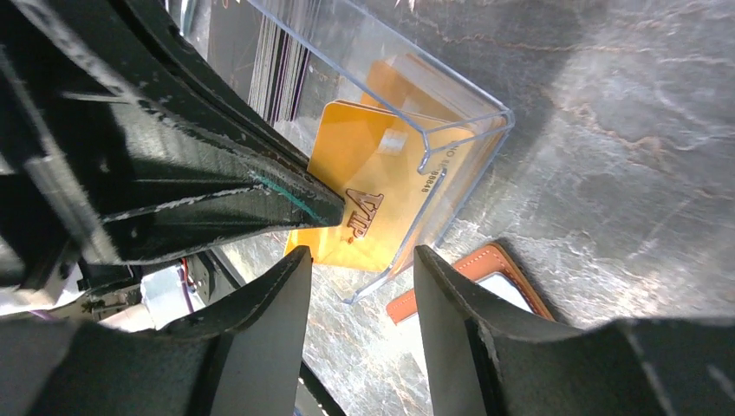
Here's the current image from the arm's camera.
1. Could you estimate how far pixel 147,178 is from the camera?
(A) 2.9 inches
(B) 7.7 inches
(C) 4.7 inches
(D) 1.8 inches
C
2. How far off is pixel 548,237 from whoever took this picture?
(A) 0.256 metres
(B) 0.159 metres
B
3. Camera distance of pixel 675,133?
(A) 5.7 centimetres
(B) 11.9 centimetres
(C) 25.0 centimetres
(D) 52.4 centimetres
B
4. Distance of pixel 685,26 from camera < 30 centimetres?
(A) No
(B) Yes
B
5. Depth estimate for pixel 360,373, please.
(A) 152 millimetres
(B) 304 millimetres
B
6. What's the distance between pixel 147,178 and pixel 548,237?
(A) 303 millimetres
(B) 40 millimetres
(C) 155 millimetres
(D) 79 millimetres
C
